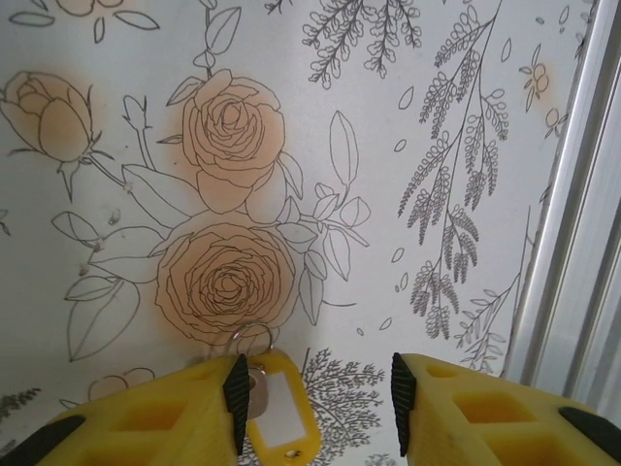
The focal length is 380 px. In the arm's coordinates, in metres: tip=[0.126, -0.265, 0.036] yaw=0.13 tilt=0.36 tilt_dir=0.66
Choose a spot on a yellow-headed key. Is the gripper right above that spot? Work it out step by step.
Yellow-headed key: pixel (279, 407)
Where the gripper would land: (294, 324)
Error right in the picture ≈ -0.007 m
Error up in the picture ≈ -0.029 m
Picture right, in the arm's axes = (cos(yaw), sin(yaw)) = (cos(0.13), sin(0.13)) = (0.992, 0.130)
Picture up, in the arm's axes = (-sin(yaw), cos(yaw)) = (-0.130, 0.992)
Move = error right × picture right + error up × picture up = -0.007 × (0.992, 0.130) + (-0.029) × (-0.130, 0.992) = (-0.003, -0.030) m
Goal = tip + move = (0.126, -0.265) + (-0.003, -0.030) = (0.123, -0.295) m
Distance to move = √((-0.003)² + (-0.030)²) = 0.030 m
Lined up (within 0.02 m)? 0.030 ≥ 0.02, so no
